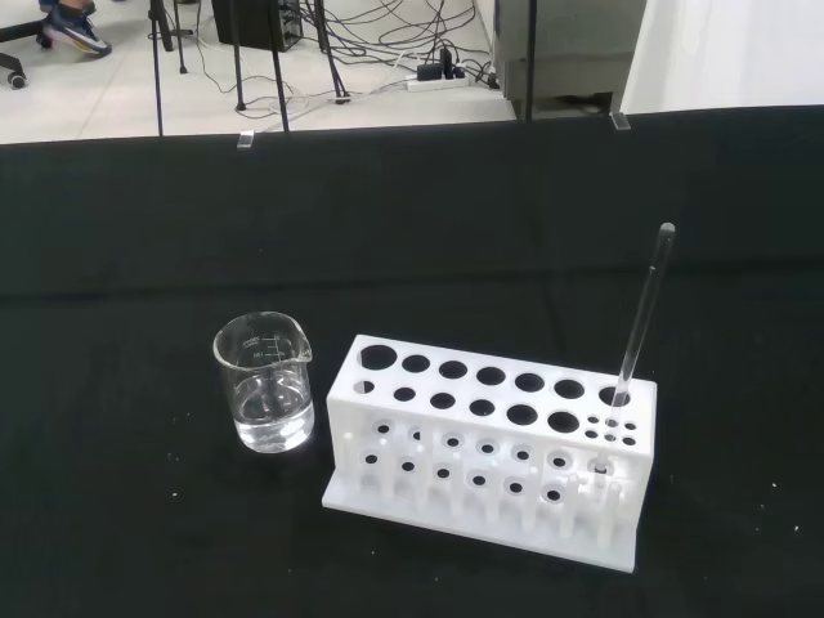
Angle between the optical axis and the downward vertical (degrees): 50
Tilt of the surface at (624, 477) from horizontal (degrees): 88
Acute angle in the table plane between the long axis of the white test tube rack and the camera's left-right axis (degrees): 16
